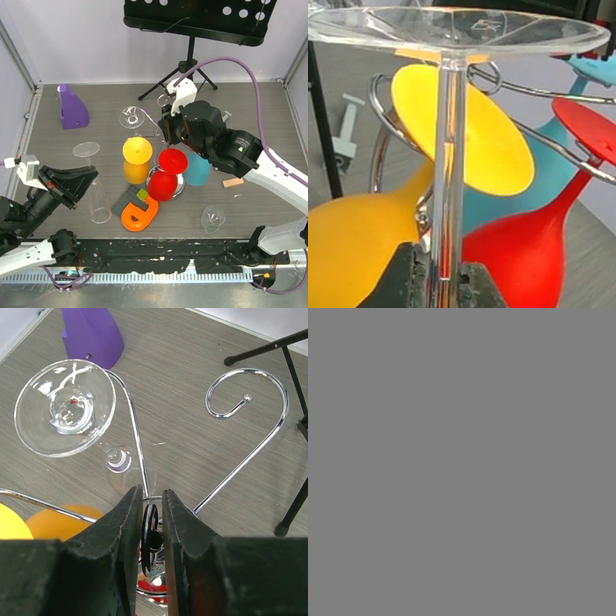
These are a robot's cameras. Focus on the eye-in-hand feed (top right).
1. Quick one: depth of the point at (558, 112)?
It's about 11.8 in away.
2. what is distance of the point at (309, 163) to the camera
Depth: 28.4 in.
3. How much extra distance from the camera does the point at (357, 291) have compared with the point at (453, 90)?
5.3 in behind.
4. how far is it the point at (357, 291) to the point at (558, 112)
Straight line: 5.3 in.
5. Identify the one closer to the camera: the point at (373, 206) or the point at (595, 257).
The point at (373, 206) is closer to the camera.
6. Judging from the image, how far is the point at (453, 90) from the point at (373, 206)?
Straight line: 6.6 in.
